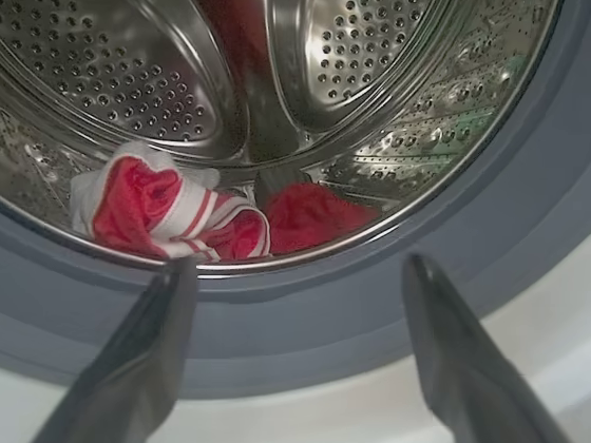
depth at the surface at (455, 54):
0.483 m
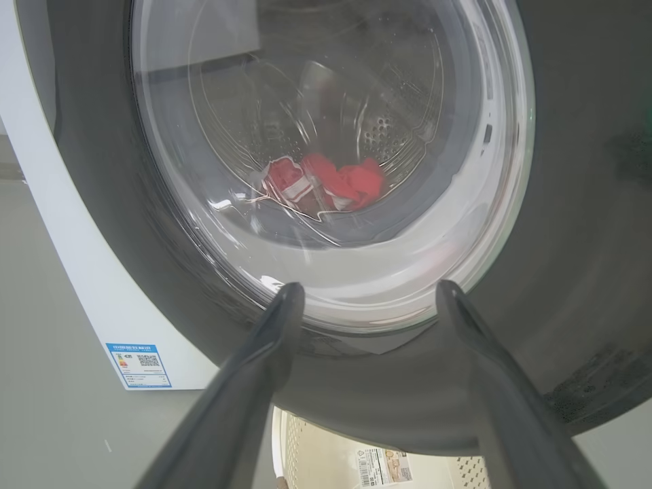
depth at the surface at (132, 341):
0.518 m
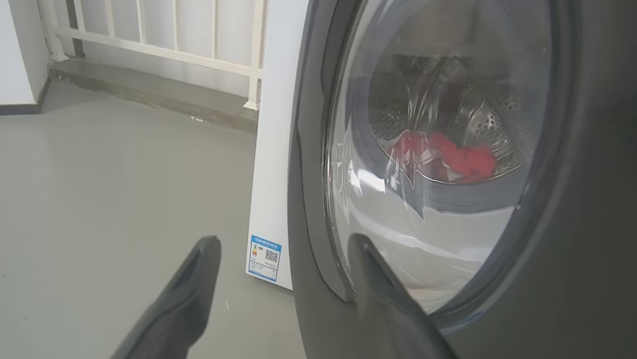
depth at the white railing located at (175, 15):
1.235 m
